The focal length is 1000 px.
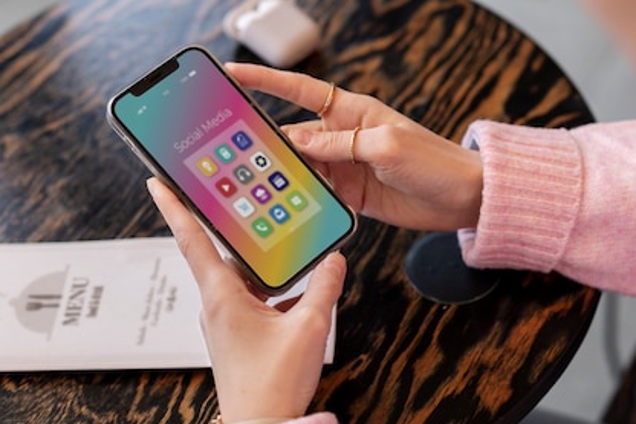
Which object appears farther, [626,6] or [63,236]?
[63,236]

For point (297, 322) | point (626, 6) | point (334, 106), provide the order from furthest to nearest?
point (334, 106) > point (297, 322) > point (626, 6)

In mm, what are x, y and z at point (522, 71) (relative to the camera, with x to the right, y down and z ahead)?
(207, -142, 1004)

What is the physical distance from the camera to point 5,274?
88 centimetres

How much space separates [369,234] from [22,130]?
0.38m

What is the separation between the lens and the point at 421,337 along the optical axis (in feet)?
2.68

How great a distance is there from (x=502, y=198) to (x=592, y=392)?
30.1 inches

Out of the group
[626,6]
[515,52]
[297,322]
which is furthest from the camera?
[515,52]

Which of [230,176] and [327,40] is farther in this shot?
[327,40]

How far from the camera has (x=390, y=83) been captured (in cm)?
101

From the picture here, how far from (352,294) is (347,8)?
38 centimetres

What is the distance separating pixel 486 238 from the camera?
2.63 ft

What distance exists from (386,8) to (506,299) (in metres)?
0.40

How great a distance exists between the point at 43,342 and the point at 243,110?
253 millimetres

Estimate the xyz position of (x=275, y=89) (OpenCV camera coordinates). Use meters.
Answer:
(-0.04, -0.11, 0.87)

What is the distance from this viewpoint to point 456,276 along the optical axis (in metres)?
0.85

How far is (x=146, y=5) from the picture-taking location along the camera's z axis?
44.0 inches

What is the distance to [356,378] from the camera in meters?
0.79

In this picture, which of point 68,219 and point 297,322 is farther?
point 68,219

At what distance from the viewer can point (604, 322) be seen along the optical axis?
4.87 ft

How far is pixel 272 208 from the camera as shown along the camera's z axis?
2.61 ft

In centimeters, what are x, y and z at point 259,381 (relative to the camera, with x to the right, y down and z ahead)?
(-4, 12, 69)

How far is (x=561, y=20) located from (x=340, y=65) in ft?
3.43
